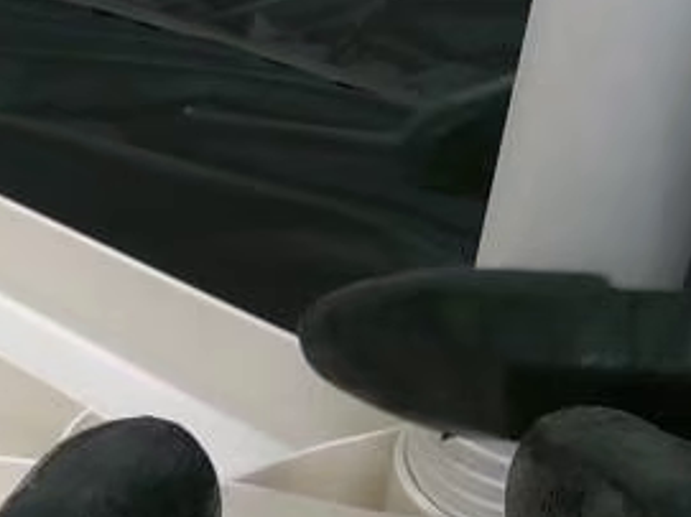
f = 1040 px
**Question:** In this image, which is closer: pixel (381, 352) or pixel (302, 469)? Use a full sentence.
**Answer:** Of pixel (381, 352) and pixel (302, 469), nearest the camera position is pixel (381, 352).

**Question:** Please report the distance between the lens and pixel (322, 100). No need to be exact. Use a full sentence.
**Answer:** From the viewpoint of this photo, pixel (322, 100) is 20in away.

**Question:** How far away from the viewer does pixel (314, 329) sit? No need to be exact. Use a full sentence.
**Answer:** The distance between the lens and pixel (314, 329) is 8in.

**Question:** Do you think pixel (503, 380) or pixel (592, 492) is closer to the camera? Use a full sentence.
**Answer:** Pixel (503, 380) and pixel (592, 492) differ in depth, and the closer of them is pixel (592, 492).

